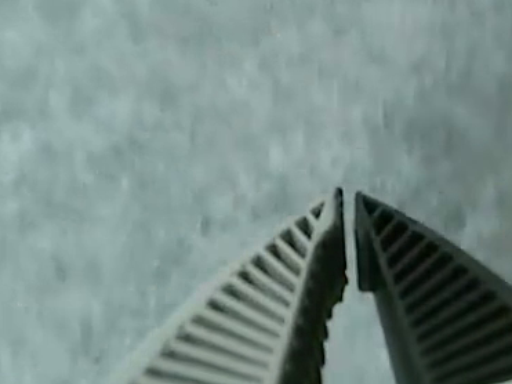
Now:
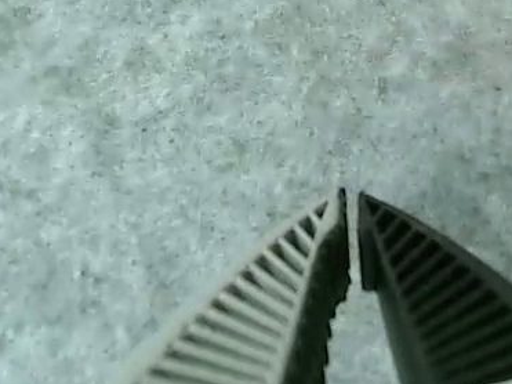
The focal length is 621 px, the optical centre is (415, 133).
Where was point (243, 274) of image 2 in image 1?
on the gripper
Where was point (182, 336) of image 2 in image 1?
on the gripper
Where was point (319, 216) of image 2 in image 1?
on the gripper
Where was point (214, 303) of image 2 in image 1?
on the gripper
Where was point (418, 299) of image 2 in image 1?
on the gripper
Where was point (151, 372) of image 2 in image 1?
on the gripper
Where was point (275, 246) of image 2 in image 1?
on the gripper
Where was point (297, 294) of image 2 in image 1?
on the gripper
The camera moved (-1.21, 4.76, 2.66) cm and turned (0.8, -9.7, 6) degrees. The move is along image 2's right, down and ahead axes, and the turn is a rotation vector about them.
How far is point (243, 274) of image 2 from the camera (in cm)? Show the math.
In image 1: it moves with the camera, so can't triangulate
Depth by eye ~ 10.1 cm
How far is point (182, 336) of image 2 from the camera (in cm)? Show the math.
In image 1: it moves with the camera, so can't triangulate
Depth by eye ~ 8.8 cm
